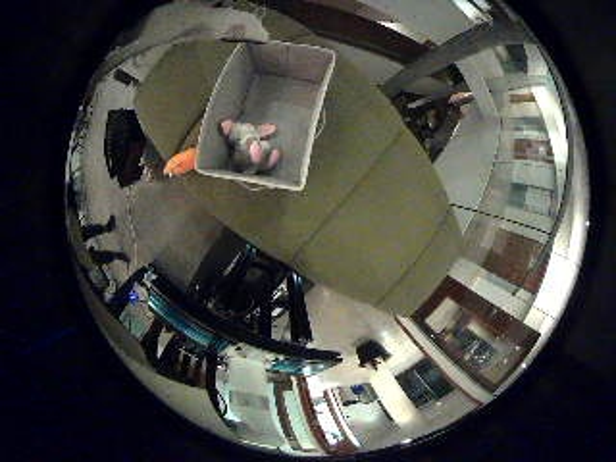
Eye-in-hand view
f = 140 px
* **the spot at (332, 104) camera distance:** 43.1 centimetres
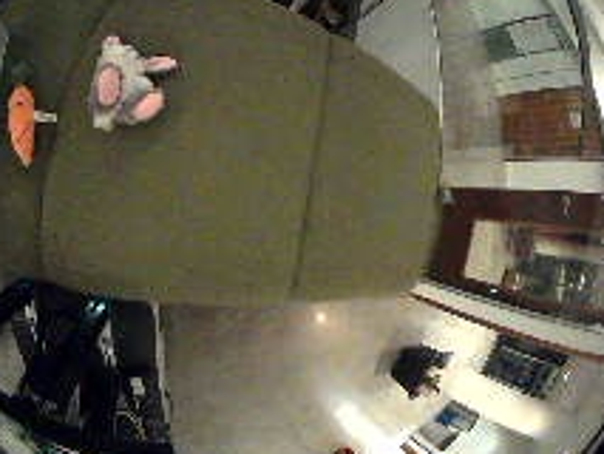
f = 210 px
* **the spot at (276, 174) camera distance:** 43.1 centimetres
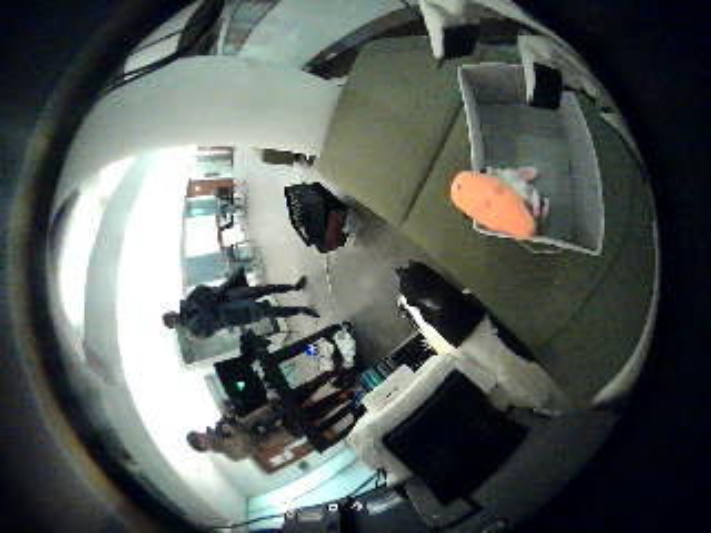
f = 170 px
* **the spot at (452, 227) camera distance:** 40.8 centimetres
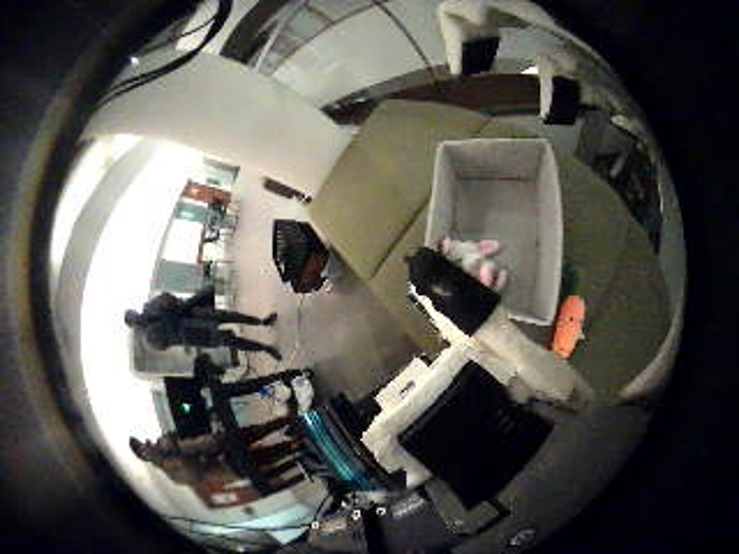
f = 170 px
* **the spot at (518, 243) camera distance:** 32.1 centimetres
